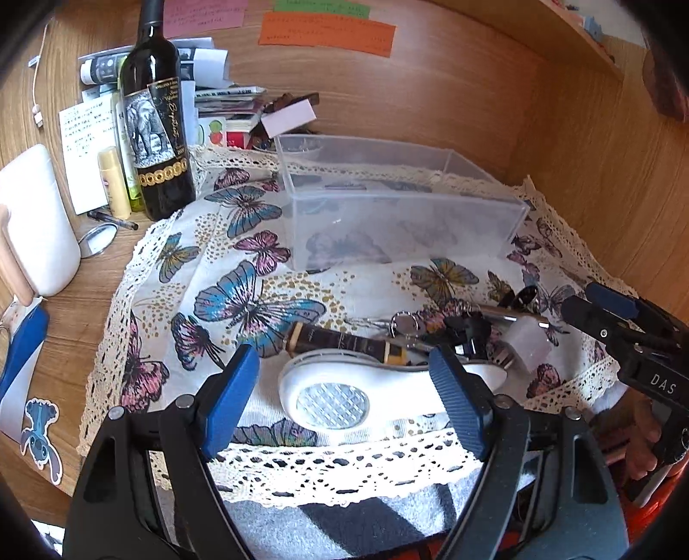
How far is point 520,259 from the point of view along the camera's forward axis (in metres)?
0.293

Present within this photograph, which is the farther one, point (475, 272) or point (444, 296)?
point (475, 272)

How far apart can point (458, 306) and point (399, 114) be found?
35.5 centimetres

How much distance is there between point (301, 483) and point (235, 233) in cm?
22.1

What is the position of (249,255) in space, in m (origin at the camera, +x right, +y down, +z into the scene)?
(-0.084, -0.020, 0.223)

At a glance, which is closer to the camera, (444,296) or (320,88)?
(444,296)

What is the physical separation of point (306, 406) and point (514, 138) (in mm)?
609

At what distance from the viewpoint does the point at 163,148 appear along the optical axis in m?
0.203

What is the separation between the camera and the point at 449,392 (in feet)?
0.284

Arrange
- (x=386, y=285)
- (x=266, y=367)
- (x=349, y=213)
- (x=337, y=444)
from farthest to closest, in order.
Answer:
(x=386, y=285) → (x=349, y=213) → (x=266, y=367) → (x=337, y=444)

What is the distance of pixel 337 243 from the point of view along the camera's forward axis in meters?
0.207

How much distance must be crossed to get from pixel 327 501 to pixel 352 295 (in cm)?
14.9

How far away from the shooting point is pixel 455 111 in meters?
0.390

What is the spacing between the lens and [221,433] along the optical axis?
66 mm

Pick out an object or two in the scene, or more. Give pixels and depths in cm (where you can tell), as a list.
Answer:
- clear plastic box (396,207)
- wine bottle (154,121): 17.6 cm
- white jug (34,228)
- small mirror (96,239)

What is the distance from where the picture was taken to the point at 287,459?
11.2 cm

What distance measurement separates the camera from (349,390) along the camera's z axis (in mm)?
115

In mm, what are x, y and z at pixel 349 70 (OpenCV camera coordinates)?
(6, -330, 325)
